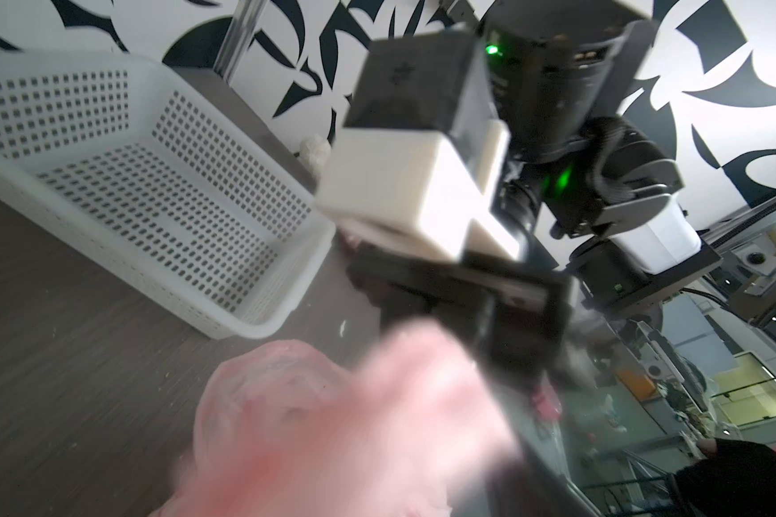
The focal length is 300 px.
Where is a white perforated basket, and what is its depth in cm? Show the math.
Location: (87, 138)
Endpoints: (79, 251), (188, 85)
Apparent span = √((188 − 79)² + (251 − 85)²) = 199 px
True span ≈ 26.1 cm
Distance from the camera = focal length × true span ÷ apparent span = 300 × 26.1 ÷ 199 = 39.3 cm
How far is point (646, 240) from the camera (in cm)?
28.7
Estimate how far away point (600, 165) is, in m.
0.17
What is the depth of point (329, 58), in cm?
68.4
